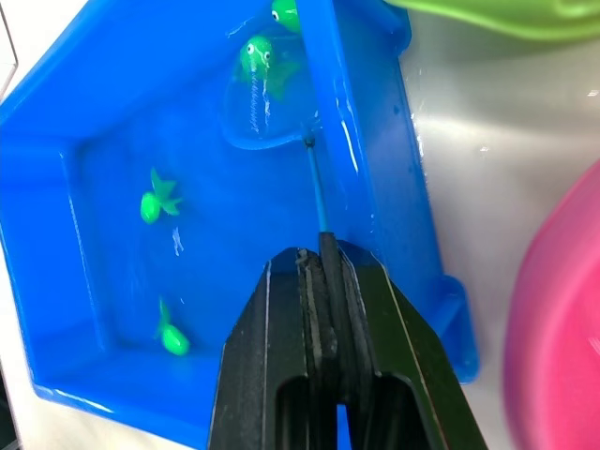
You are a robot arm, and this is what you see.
Input: Checking: how far is the surface at column 268, row 108 from my camera right now? Reply in plain English.
Output: That's 6.6 inches.
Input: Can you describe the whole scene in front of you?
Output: My black gripper reaches into a blue plastic tray, holding a thin blue handle that leads to a small scoop or net near the tray's edge. Small green toy fish are scattered in the tray, with some at the scoop. A pink container sits to the right and part of a bright green object shows at the top, both on a pale surface.
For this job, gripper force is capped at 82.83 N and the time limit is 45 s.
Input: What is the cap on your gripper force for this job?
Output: 82.83 N
Input: What is the Euclidean distance between the surface at column 85, row 185 and the surface at column 388, row 283? Reply in plain English.
Output: Straight line: 11.5 inches.
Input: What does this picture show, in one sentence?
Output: It shows a black gripper holding a small blue scooping tool inside a blue tray with little green toy fish in it.
Input: How much extra distance from the camera does the green fish near column 253, row 58 have compared with the surface at column 296, row 306? Reply in plain English.
Output: By about 3.9 inches.
Input: How far is the surface at column 296, row 306 from the green fish near column 253, row 58? Reply in plain English.
Output: Straight line: 5.3 inches.
